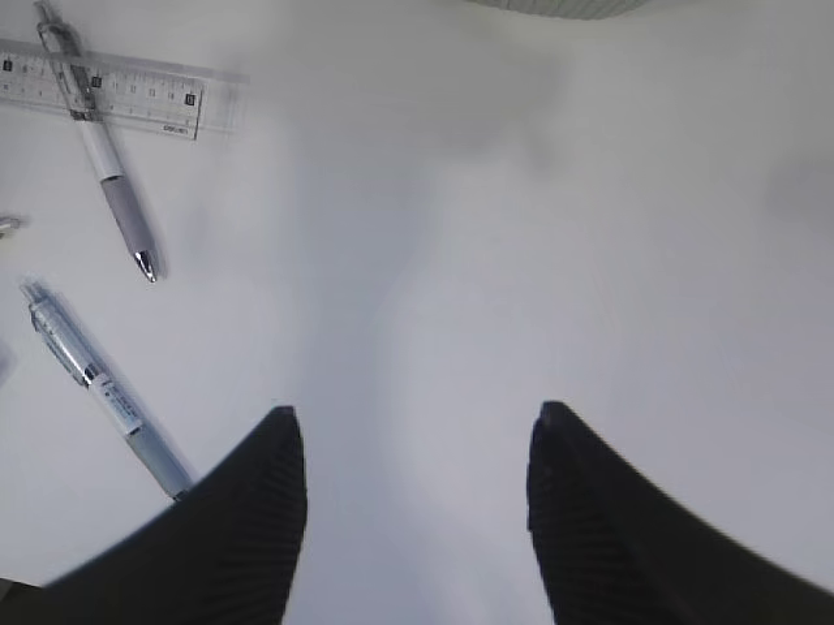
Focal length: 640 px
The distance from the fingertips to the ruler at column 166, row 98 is 25.5 cm.
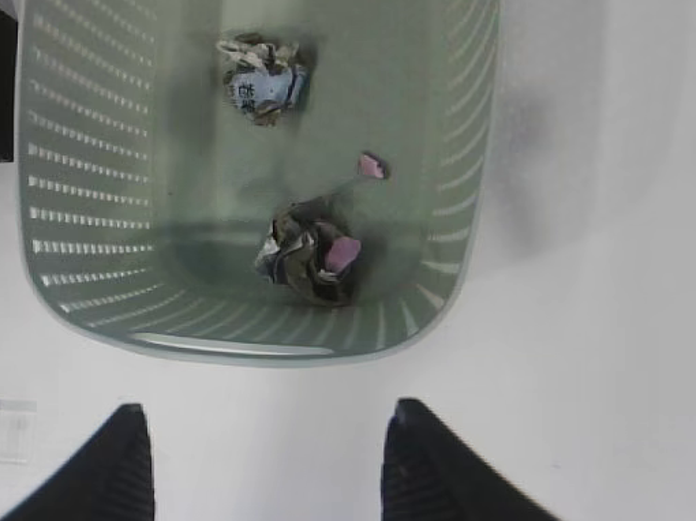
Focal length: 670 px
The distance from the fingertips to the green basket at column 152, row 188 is 20.6 cm.
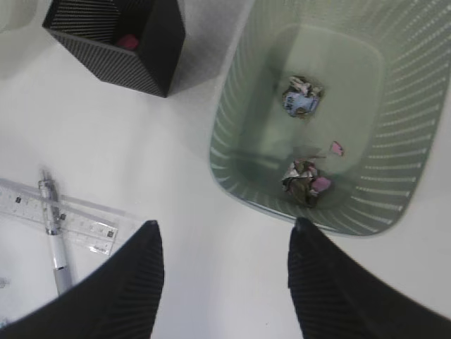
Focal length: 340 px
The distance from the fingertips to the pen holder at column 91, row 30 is 25.5 cm.
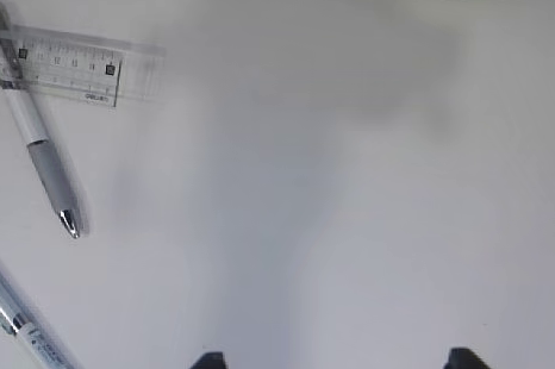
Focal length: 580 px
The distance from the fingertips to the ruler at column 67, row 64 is 26.6 cm.
